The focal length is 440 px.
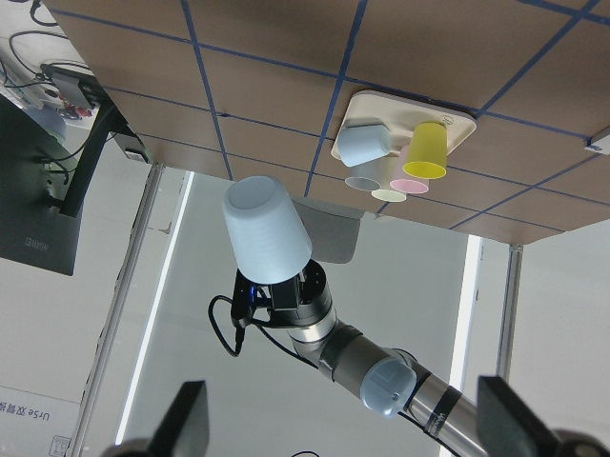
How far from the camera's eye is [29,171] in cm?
101.3

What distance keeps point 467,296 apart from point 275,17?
2199 millimetres

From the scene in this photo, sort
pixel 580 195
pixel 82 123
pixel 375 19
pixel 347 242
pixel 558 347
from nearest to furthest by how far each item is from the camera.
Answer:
pixel 375 19 < pixel 580 195 < pixel 82 123 < pixel 347 242 < pixel 558 347

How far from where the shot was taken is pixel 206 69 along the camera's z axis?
77.7 cm

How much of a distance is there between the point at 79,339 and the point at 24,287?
1.351ft

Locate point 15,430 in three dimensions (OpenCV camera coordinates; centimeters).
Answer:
(-146.7, 102.1, 221.3)

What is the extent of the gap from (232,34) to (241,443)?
2140 millimetres

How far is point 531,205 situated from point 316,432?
1717 mm

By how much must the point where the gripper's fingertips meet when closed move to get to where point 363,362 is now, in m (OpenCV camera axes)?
(0.068, 0.131, 0.464)

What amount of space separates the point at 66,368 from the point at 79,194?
1595mm

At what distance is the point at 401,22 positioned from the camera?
1.865 feet

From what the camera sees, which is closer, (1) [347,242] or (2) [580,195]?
(2) [580,195]

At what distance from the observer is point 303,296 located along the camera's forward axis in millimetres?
594

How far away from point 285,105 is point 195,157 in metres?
0.50

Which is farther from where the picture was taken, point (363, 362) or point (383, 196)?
point (383, 196)

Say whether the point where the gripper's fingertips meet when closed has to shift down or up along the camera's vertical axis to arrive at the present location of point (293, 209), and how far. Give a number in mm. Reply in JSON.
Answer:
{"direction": "up", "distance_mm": 80}

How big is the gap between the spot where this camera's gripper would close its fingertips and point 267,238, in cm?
35.2

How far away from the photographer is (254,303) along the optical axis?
2.006ft

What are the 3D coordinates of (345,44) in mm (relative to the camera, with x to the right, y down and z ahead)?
(55, -264, 635)

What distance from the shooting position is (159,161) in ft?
4.46

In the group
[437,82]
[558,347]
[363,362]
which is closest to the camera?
[363,362]

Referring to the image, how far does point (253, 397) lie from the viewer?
2314 millimetres

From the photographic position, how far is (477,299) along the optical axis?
246.8 cm

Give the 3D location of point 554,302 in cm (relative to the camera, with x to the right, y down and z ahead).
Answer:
(143.3, 42.8, 256.5)

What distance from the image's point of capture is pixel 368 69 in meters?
0.68

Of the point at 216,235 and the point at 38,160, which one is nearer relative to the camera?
the point at 38,160

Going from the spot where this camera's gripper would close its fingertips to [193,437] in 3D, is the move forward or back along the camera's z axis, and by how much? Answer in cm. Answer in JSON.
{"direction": "back", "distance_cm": 3.2}
